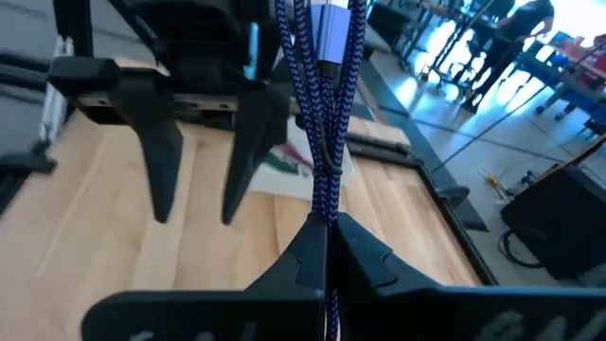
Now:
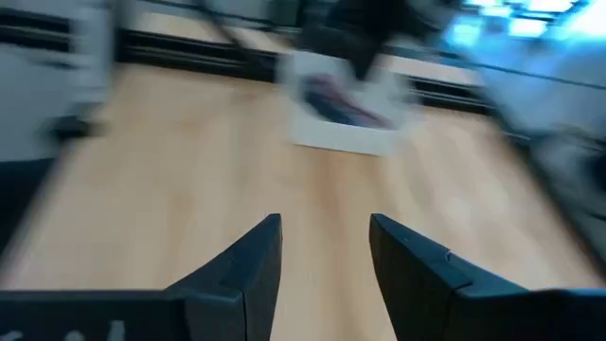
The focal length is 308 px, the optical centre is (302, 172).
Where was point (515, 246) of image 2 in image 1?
hidden
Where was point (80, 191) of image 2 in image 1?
[22, 228]
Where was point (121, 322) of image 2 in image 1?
on the gripper
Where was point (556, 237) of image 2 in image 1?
[464, 275]
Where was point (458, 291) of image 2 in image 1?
on the gripper
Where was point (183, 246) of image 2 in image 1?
[126, 283]
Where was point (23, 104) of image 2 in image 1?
out of view
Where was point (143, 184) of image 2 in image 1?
[90, 222]
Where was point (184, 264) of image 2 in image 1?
hidden
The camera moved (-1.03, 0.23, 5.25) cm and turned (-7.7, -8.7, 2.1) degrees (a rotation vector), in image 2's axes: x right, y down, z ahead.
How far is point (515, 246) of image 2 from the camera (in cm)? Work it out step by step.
In image 1: hidden, so can't triangulate
Depth by eye ≈ 43.7 cm
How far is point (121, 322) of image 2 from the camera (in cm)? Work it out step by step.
In image 1: it moves with the camera, so can't triangulate
Depth by eye ≈ 3.6 cm
